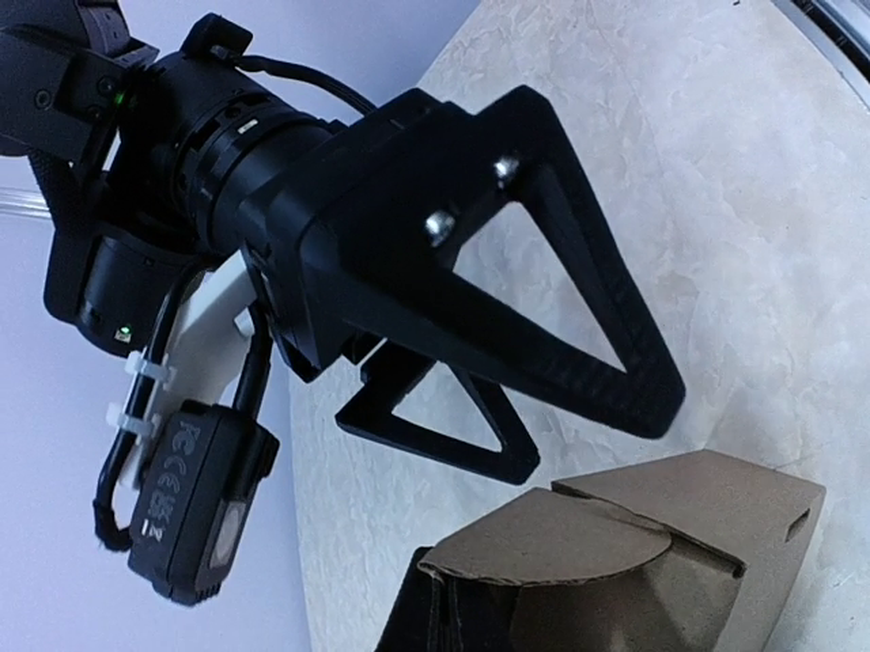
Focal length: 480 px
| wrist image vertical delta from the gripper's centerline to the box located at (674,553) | 0.8 cm down |
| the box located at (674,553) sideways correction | 5.8 cm right |
